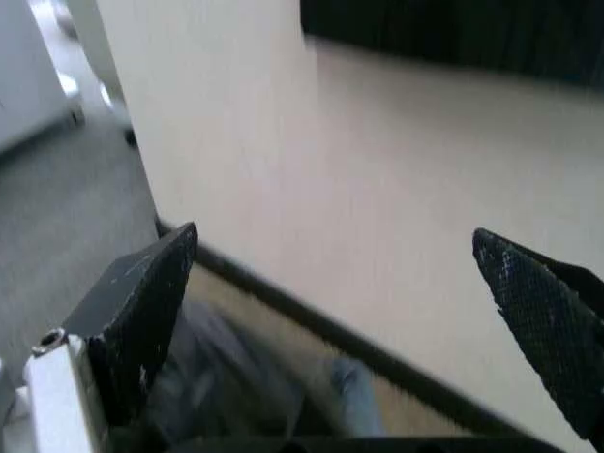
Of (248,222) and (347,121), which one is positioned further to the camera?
(248,222)

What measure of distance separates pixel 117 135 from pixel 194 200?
2.140 ft

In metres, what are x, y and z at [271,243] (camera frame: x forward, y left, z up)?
(0.544, 0.053, -0.022)

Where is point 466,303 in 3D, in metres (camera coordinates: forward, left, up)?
(0.387, -0.202, -0.071)

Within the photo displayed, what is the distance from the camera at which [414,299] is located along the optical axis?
0.429 metres

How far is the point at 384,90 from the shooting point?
33.2 cm

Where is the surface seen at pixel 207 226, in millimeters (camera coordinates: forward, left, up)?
(623, 188, 1)

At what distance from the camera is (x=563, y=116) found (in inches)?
10.36

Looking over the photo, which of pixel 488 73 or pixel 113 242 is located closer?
pixel 488 73

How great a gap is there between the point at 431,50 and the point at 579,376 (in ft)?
0.720

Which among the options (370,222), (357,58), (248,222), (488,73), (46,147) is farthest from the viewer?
(46,147)

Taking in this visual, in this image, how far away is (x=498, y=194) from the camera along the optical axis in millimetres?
312

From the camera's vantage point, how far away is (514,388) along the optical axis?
16.09 inches

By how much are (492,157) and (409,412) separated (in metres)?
0.342

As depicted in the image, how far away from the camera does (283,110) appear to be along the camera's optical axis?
409 mm

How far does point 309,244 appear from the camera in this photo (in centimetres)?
49.7

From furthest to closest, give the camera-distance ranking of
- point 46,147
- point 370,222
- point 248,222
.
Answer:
point 46,147, point 248,222, point 370,222

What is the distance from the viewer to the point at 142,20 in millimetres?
464

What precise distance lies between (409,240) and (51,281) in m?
0.750

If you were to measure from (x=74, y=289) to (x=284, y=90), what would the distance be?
0.592 m

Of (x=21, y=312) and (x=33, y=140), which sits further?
(x=33, y=140)

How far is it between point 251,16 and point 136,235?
1.892 ft

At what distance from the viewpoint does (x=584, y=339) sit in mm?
74
